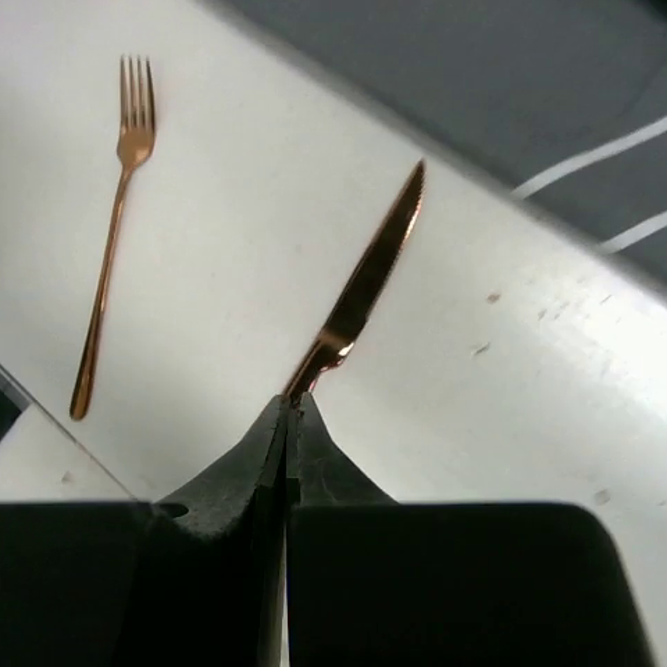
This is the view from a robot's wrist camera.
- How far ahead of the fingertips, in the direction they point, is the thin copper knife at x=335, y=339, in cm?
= 10.3
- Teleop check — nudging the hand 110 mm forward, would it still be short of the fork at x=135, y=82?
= yep
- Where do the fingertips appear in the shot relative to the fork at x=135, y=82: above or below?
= below
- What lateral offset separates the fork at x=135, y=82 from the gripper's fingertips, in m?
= left 0.101
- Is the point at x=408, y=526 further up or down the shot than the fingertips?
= down
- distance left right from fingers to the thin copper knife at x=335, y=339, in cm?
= right 1.8
